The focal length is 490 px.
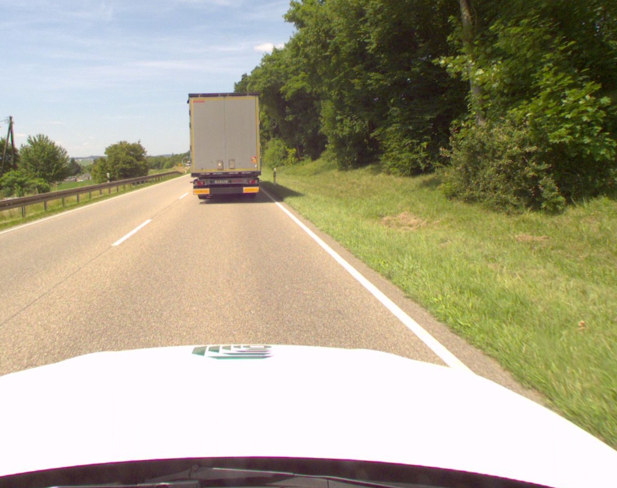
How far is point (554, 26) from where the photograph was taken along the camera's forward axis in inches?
511

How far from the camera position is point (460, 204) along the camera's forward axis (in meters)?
14.7

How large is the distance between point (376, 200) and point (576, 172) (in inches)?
268

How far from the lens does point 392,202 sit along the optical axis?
17095 millimetres

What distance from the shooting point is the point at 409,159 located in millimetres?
23382

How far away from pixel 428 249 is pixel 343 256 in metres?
1.36

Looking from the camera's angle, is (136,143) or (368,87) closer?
(368,87)

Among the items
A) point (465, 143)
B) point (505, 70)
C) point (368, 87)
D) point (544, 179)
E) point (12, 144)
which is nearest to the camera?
point (544, 179)

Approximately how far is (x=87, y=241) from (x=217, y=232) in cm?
270

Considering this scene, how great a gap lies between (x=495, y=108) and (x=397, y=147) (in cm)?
1102

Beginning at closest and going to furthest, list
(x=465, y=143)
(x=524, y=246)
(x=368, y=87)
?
(x=524, y=246)
(x=465, y=143)
(x=368, y=87)

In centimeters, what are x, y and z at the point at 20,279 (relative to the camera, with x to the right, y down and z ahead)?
(-400, 52, 641)

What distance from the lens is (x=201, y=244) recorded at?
8.98 m

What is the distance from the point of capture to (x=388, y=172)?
27.7 meters

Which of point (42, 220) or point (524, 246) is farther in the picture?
point (42, 220)

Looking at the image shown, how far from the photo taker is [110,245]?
348 inches

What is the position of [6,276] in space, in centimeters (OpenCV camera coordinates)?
(-431, 50, 653)

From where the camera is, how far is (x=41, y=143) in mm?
55142

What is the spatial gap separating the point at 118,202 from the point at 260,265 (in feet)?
50.1

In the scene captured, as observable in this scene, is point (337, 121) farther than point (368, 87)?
Yes

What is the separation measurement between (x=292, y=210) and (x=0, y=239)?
7.93 m

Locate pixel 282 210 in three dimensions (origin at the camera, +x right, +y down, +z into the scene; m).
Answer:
(-0.83, -0.98, 14.80)

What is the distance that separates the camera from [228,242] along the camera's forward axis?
30.0 feet
